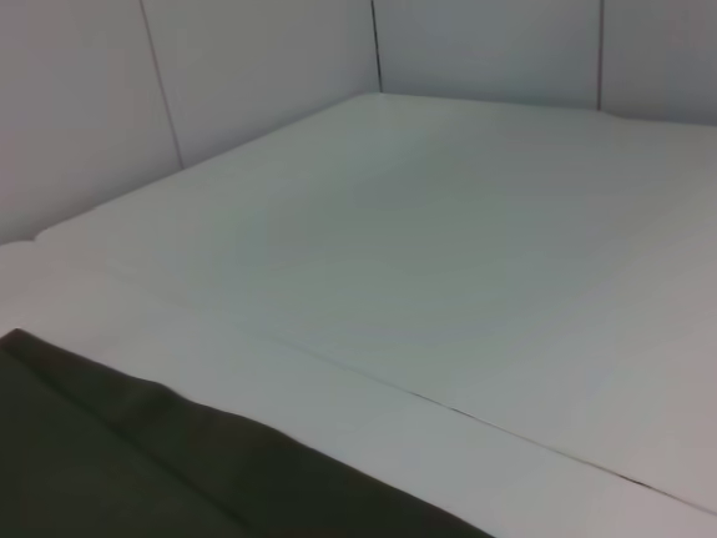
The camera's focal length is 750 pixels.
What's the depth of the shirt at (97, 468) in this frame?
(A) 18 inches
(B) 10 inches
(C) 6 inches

(A)

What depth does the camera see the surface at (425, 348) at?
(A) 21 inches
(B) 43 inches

(A)

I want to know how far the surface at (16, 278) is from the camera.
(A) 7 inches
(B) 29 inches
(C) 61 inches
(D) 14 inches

(B)

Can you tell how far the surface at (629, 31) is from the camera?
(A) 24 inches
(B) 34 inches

(B)

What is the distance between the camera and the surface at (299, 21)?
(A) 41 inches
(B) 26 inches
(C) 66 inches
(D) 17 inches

(A)

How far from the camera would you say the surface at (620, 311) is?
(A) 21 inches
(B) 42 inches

(A)

